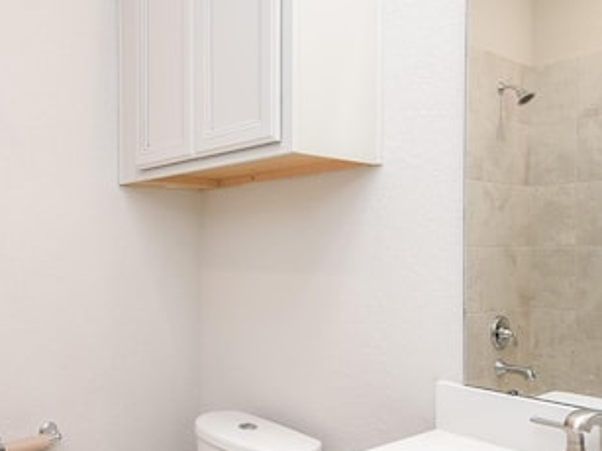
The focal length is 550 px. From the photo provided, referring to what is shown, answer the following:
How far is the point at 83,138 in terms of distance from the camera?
1.53 meters

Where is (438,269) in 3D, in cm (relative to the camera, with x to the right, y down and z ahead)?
(28, 10, 127)

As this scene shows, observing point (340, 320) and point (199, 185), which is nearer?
point (340, 320)

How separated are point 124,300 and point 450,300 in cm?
91

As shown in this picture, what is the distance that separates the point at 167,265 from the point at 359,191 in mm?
680

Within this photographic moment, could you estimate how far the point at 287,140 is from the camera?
1.16m

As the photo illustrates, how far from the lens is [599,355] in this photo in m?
1.10

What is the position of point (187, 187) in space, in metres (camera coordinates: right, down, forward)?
(-0.37, -0.12, 1.74)

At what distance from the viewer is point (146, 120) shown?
1.50 metres

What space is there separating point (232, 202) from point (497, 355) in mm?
864

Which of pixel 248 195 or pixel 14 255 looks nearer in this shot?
pixel 14 255

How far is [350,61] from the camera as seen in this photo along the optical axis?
1.29 metres

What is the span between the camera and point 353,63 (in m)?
1.30

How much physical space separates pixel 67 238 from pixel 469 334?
1.05m

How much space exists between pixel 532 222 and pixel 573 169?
0.38 ft

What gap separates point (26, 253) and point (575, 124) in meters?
1.27

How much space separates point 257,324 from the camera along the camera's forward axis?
5.30 ft

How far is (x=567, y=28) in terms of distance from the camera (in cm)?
118

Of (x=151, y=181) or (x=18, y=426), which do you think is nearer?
(x=18, y=426)

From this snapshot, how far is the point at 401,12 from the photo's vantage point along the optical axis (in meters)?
1.35

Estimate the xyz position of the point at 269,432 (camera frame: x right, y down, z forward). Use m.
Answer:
(-0.09, 0.55, 1.41)
